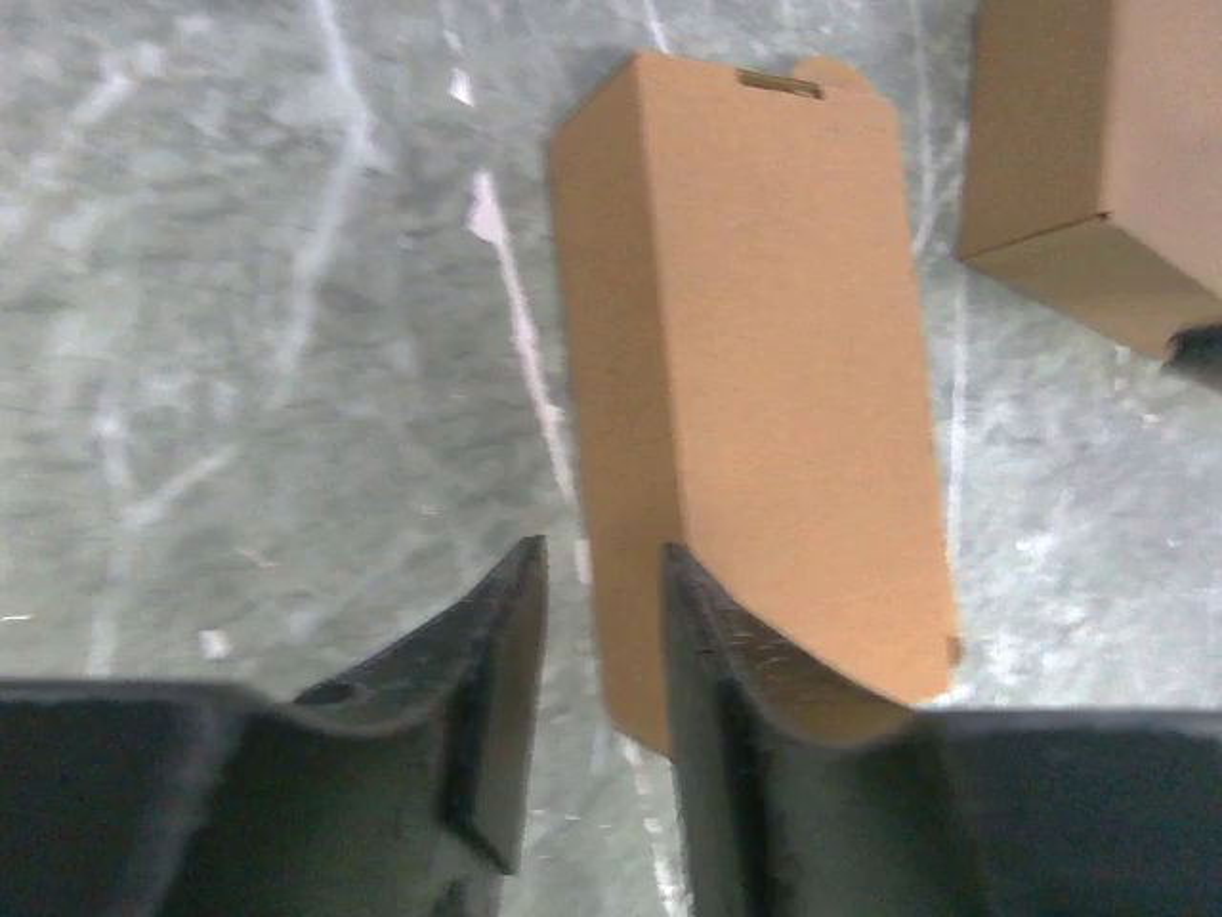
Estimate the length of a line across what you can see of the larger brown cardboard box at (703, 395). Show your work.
True size ≈ 10.4 cm
Opposite edges: (578, 410), (925, 371)
Size in the image = √((925 - 578)² + (410 - 371)²) = 349 px
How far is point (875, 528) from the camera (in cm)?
21.2
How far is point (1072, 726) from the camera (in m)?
0.033
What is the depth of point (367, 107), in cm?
20.3
